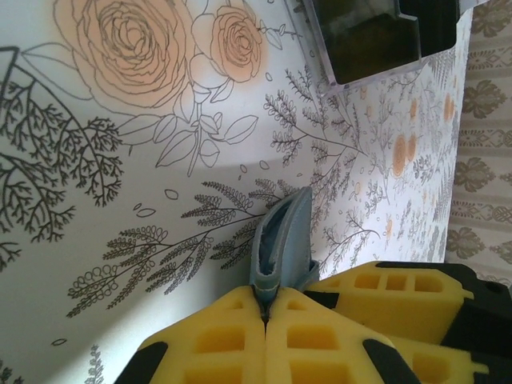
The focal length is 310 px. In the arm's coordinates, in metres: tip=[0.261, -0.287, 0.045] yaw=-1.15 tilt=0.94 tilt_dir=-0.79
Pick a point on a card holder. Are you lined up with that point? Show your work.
Card holder: at (282, 240)
Where the gripper would land if it went straight down: (196, 279)
Offset right in the image ≈ 0.014 m
Offset up in the image ≈ 0.017 m
Image right, in the arm's axes = (cos(yaw), sin(yaw)) = (cos(-1.15), sin(-1.15)) = (0.408, -0.913)
Image up, in the arm's axes = (-sin(yaw), cos(yaw)) = (0.913, 0.408)
Move = offset right × image right + offset up × image up = 0.014 × (0.408, -0.913) + 0.017 × (0.913, 0.408) = (0.021, -0.006) m
Target = tip + move = (0.261, -0.287) + (0.021, -0.006) = (0.282, -0.293) m
Length of the move = √(0.021² + (-0.006)²) = 0.022 m
Lined up (within 0.02 m)? 0.022 ≥ 0.02, so no
